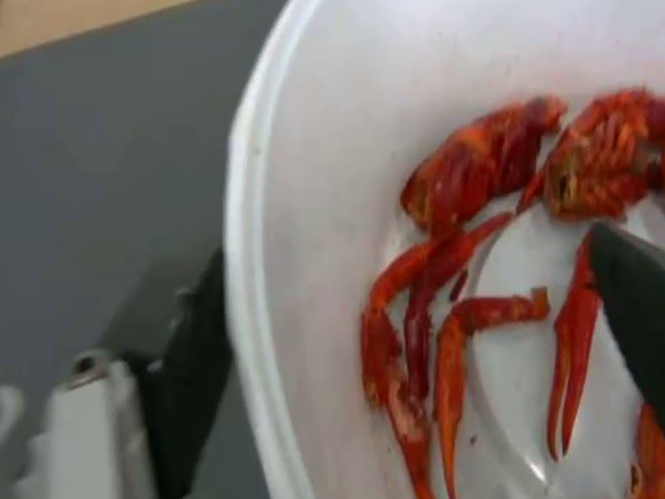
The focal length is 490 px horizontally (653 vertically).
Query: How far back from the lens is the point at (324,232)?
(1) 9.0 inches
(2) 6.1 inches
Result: (2)
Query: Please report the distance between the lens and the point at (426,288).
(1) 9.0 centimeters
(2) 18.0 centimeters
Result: (2)
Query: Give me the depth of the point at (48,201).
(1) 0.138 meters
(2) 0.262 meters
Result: (2)
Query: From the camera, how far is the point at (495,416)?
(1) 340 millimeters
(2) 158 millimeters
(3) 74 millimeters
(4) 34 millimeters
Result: (2)
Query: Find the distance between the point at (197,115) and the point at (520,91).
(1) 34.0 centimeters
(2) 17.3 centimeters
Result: (2)
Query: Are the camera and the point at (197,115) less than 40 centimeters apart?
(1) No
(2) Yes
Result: (2)
